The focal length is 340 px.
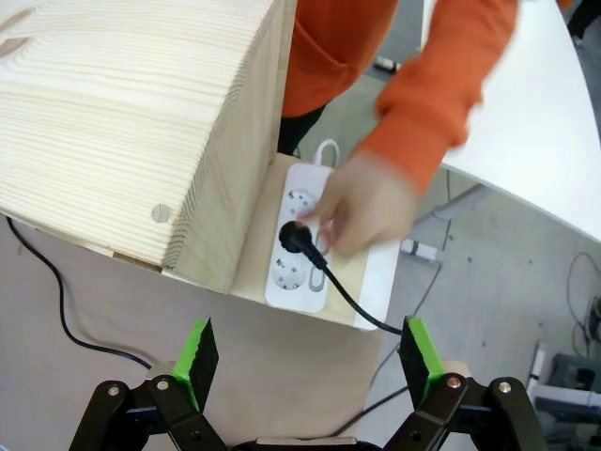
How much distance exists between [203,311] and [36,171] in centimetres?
34.1

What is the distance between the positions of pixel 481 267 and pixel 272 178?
1391mm

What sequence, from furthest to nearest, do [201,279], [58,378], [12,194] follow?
[58,378]
[201,279]
[12,194]

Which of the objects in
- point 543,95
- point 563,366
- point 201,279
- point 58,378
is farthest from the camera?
point 563,366

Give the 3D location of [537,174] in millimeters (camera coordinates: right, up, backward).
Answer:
(492, 124, -596)

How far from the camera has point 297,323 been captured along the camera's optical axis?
1.473 ft

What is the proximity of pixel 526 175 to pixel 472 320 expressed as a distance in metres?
1.035

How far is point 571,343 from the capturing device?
4.812 feet

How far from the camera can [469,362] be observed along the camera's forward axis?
1.374 m

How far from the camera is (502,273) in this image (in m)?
1.491

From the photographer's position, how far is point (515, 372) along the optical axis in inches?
54.75

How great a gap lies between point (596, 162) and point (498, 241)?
0.932 meters

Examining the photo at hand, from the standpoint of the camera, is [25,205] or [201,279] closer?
[25,205]

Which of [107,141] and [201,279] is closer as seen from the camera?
[107,141]

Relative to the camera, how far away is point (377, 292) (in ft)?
1.388

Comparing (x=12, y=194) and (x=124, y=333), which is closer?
(x=12, y=194)

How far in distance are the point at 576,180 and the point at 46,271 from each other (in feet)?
3.501

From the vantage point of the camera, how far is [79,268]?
420mm

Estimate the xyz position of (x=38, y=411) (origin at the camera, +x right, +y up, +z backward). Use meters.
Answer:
(-0.415, -0.278, -0.359)

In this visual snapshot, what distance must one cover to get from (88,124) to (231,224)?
0.483 feet

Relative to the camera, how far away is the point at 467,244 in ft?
4.918

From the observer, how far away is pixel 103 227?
0.404 ft

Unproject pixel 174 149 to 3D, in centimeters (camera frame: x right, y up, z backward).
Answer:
(-5.5, 3.5, -13.4)
